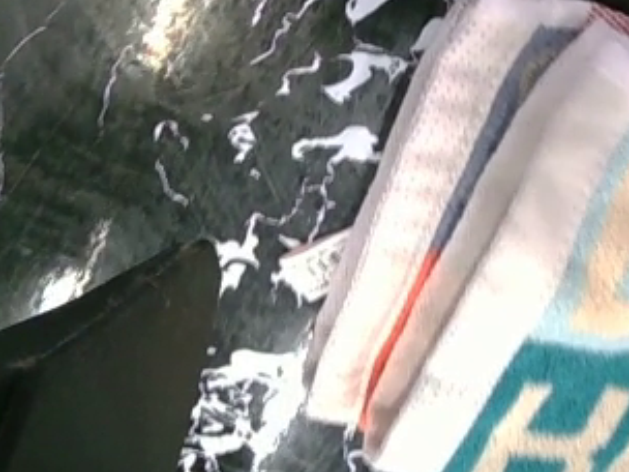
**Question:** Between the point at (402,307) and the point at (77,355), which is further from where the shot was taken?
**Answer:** point at (402,307)

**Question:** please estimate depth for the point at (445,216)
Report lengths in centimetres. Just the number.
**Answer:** 17.4

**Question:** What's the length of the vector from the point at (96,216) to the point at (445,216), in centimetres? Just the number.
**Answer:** 9.2

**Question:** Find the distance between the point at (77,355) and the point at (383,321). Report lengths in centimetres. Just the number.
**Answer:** 10.3

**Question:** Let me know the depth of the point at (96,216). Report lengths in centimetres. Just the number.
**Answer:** 21.4

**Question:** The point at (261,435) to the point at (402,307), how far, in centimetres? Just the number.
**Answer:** 8.6

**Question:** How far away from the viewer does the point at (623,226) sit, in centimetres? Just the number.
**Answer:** 15.9

